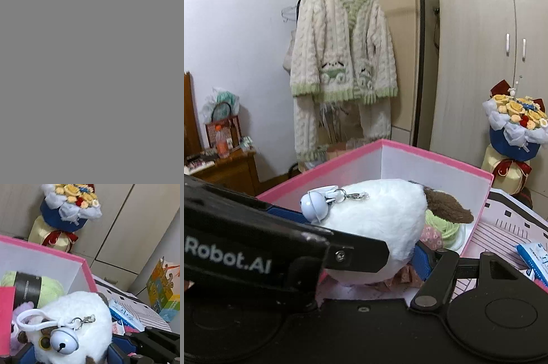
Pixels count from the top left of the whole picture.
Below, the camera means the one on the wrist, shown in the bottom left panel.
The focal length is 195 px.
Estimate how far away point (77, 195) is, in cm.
65.1
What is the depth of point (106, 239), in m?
1.05
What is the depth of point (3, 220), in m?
0.89
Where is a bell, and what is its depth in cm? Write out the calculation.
Location: (63, 340)
Edge pixels: (50, 342), (78, 339)
Apparent span = √((78 − 50)² + (342 − 339)²) = 28 px
Physical span ≈ 2.0 cm
Distance from the camera = focal length × physical span ÷ apparent span = 195 × 2.0 ÷ 28 = 13.9 cm
